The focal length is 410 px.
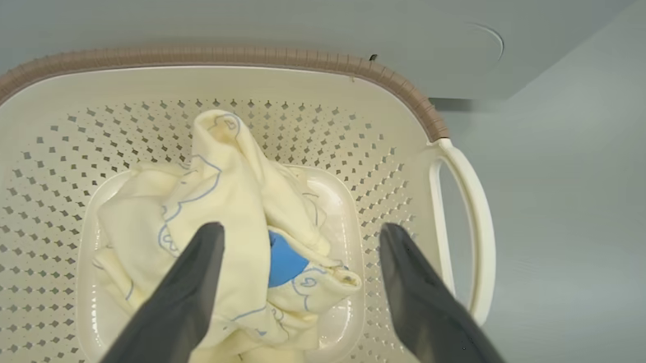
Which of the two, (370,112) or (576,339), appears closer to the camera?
(370,112)

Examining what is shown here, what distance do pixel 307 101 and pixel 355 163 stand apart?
67 millimetres

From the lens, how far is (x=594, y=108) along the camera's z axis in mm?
464

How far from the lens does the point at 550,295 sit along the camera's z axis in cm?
39.2

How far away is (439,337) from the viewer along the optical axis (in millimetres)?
75

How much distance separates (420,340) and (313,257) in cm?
16.5

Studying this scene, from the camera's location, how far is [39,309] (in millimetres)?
259

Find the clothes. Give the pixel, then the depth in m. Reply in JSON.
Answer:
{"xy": [236, 177], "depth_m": 0.239}

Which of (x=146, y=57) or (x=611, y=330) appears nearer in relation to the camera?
(x=146, y=57)

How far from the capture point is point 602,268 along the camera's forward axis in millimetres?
411

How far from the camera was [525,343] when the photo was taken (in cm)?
37.5

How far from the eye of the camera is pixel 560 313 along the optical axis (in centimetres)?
38.9

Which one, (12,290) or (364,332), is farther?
(364,332)

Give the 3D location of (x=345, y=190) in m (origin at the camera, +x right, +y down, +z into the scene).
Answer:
(0.018, 0.007, 0.340)

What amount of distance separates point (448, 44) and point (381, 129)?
0.270 ft

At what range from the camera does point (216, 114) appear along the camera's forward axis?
0.26 metres

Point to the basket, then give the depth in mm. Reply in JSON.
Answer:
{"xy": [187, 57], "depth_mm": 242}

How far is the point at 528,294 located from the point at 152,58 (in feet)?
1.24

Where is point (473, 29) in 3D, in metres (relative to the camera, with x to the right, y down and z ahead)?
(0.101, -0.103, 0.276)
